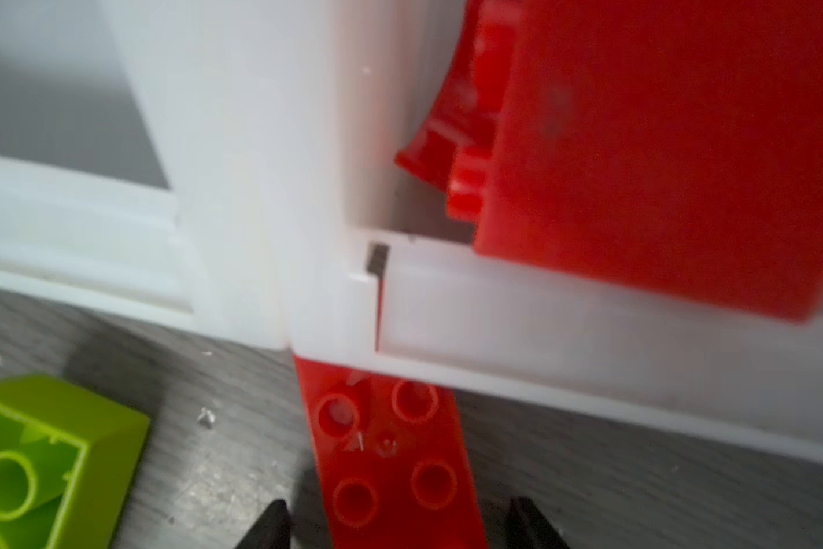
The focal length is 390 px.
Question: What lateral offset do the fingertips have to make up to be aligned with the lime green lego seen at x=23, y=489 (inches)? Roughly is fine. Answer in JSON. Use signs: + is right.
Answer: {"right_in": -3}

